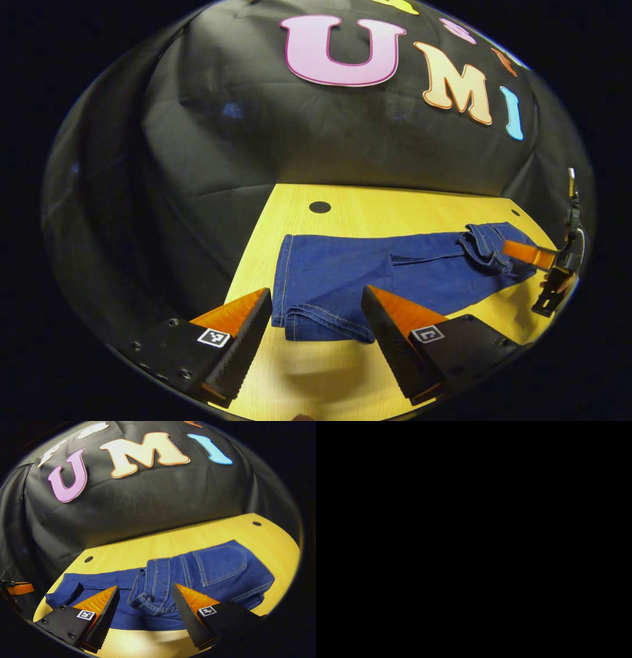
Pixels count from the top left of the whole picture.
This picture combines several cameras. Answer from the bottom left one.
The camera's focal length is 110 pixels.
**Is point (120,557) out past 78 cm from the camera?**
No.

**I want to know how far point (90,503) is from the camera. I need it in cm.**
Point (90,503) sits 37.4 cm from the camera.

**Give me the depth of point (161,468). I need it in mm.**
From where the picture was taken, point (161,468) is about 332 mm away.

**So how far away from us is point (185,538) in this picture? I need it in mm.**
The z-distance from the camera to point (185,538) is 459 mm.

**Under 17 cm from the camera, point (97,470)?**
No.

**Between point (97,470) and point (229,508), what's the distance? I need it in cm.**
The 3D distance between point (97,470) and point (229,508) comes to 65.4 cm.

